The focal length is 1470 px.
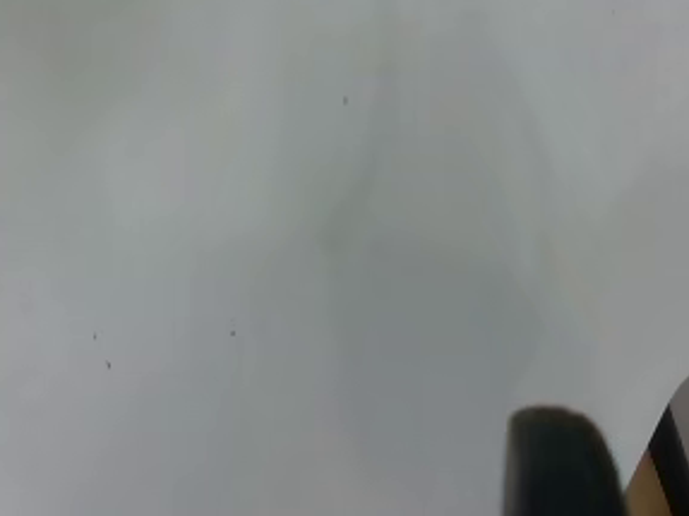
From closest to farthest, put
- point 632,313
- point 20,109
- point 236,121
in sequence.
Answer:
point 20,109, point 236,121, point 632,313

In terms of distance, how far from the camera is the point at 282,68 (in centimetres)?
29.4

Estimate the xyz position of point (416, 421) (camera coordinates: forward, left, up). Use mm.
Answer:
(342, -17, -38)

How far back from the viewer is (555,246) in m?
0.395

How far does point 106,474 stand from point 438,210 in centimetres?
11.7

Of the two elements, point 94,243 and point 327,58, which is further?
point 327,58

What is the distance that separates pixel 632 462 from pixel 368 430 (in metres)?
0.139

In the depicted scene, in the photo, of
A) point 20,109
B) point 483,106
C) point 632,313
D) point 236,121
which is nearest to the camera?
point 20,109

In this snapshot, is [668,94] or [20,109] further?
[668,94]

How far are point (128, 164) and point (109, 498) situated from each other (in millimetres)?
59

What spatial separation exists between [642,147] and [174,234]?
0.206 metres

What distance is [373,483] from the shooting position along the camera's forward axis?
0.330 metres

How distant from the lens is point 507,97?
0.370m

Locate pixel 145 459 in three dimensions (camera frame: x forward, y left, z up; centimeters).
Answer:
(26.9, 3.6, -3.7)

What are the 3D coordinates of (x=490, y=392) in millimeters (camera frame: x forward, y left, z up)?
(370, -37, -34)

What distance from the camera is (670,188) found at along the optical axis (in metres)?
0.454

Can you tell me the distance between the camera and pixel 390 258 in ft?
1.083

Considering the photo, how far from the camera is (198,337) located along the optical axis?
27.8 centimetres

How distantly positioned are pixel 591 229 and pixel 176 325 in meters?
0.173

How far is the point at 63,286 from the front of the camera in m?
0.249

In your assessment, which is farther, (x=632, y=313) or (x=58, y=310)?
(x=632, y=313)

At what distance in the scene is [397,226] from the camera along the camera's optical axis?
332 mm
